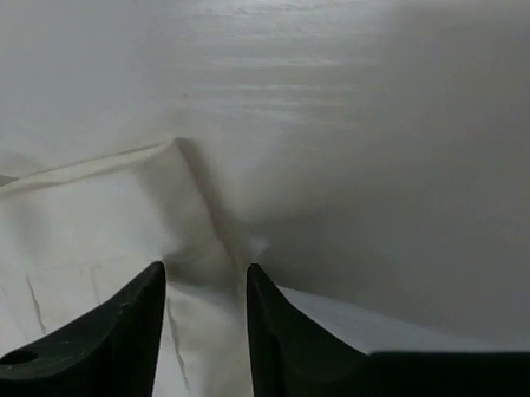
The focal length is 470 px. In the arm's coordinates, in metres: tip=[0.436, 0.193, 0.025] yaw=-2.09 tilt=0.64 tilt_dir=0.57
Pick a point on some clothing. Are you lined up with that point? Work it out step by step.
Clothing: pixel (12, 240)
Spot straight below the gripper: (205, 272)
Error right in the picture ≈ -0.102 m
Error up in the picture ≈ -0.026 m (as if seen from straight overhead; perspective puts the point's pixel above the landing spot)
Picture right, in the arm's axes = (cos(yaw), sin(yaw)) = (cos(-2.09), sin(-2.09)) = (-0.496, -0.868)
Picture up, in the arm's axes = (-sin(yaw), cos(yaw)) = (0.868, -0.496)
Move = error right · picture right + error up · picture up = -0.102 · (-0.496, -0.868) + (-0.026) · (0.868, -0.496) = (0.028, 0.101) m
Target = tip + move = (0.436, 0.193) + (0.028, 0.101) = (0.464, 0.294) m
Distance to move = √(0.028² + 0.101²) = 0.105 m
Lined up (within 0.02 m)? 0.105 ≥ 0.02, so no
